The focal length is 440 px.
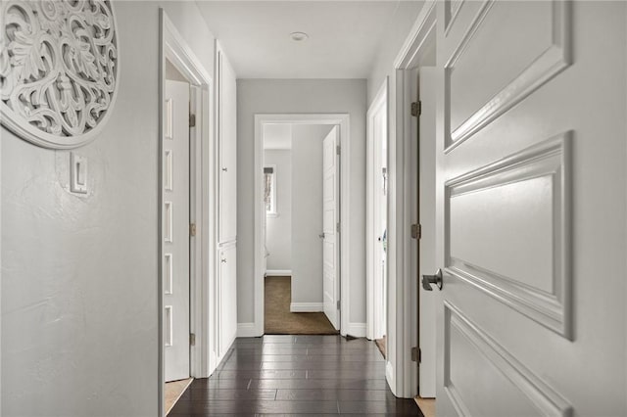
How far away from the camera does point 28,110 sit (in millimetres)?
1048

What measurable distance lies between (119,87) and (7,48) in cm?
59

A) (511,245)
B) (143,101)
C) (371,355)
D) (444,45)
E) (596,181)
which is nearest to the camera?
(596,181)

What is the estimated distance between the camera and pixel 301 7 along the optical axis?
108 inches

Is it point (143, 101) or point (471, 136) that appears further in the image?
point (143, 101)

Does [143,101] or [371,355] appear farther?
[371,355]

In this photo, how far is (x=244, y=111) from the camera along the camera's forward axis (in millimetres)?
4137

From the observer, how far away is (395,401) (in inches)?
103

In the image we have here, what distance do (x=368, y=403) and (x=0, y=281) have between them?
7.05 feet

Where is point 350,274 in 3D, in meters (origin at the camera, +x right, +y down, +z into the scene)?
(0.34, 0.62, 4.10)

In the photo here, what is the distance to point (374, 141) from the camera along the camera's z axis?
3875 mm

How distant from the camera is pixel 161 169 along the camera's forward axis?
203cm

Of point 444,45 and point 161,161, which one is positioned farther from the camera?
point 161,161

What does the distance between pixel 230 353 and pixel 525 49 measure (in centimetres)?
335

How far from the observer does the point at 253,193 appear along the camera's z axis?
162 inches

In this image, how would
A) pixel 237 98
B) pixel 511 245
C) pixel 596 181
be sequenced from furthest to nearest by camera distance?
pixel 237 98, pixel 511 245, pixel 596 181

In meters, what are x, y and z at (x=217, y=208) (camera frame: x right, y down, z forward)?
(-0.71, 0.00, 3.24)

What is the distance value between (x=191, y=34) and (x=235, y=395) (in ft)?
7.23

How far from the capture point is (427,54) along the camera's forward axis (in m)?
2.43

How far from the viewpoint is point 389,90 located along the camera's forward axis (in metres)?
2.97

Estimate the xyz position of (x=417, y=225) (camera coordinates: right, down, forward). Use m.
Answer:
(0.62, 0.10, 2.62)

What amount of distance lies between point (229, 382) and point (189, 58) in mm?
2074

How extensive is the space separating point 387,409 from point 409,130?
1639 millimetres
